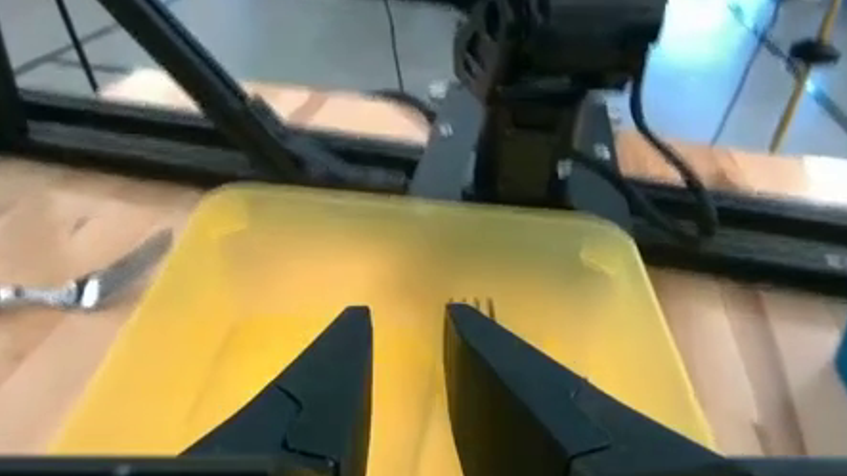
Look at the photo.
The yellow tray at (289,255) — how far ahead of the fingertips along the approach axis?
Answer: 180 mm
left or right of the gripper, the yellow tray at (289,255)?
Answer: left
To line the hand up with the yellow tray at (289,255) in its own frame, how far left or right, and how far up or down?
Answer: 43 mm to the left; 65 mm down
